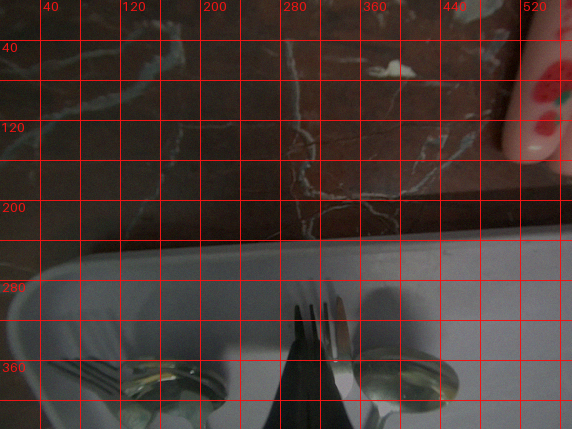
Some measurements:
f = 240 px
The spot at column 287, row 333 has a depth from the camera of 0.099 metres.
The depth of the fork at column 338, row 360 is 0.098 metres.
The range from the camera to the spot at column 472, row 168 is 0.077 metres.
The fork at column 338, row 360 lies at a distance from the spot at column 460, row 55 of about 0.110 metres.
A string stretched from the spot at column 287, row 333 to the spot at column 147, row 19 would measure 0.108 metres.
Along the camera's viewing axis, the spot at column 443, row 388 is 0.077 metres out.
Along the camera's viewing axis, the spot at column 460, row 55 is 0.067 metres out.
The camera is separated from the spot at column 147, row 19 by 0.071 metres.
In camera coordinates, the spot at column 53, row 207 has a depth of 0.091 metres.
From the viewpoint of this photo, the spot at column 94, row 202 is 0.089 metres away.
